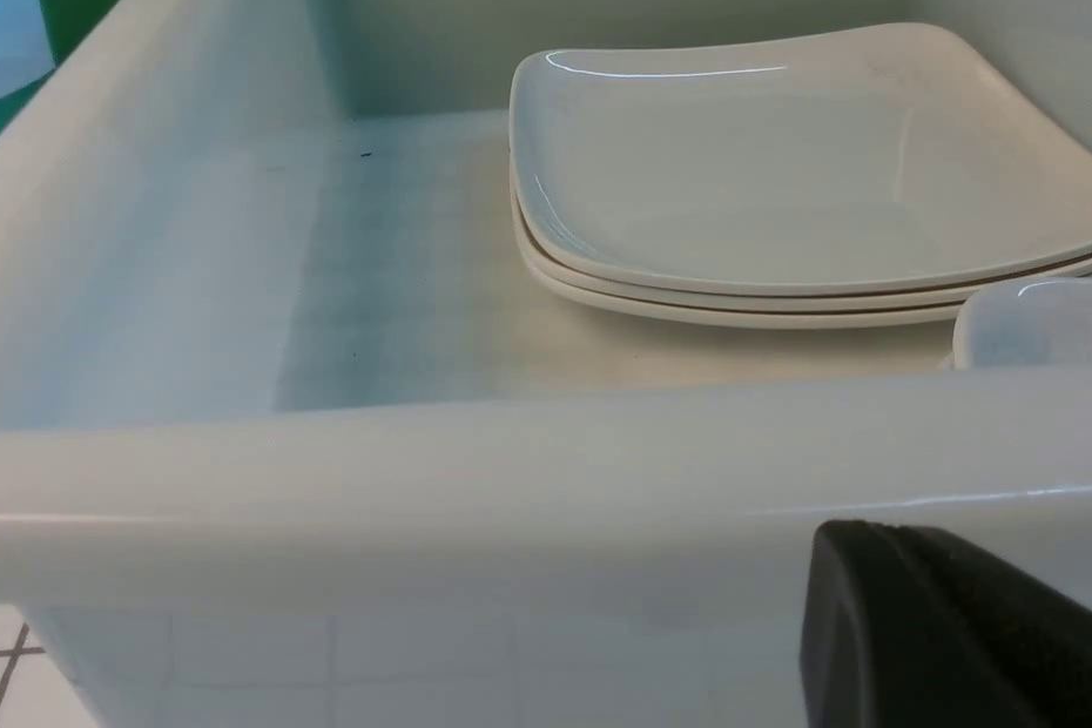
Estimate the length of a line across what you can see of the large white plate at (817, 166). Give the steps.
Real size: about 23.6 cm
Edges: (516, 187), (1076, 143)
Size in the image = sqrt((1076 - 516)^2 + (187 - 143)^2) = 562 px
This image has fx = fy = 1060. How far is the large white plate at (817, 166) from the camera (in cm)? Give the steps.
Depth = focal length * real size / size in the image = 1060 * 23.6 / 562 = 44.5 cm
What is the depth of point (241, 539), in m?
0.137
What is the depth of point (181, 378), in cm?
30.2
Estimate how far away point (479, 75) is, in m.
0.602
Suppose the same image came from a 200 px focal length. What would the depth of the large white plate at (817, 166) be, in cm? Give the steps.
Depth = focal length * real size / size in the image = 200 * 23.6 / 562 = 8.4 cm
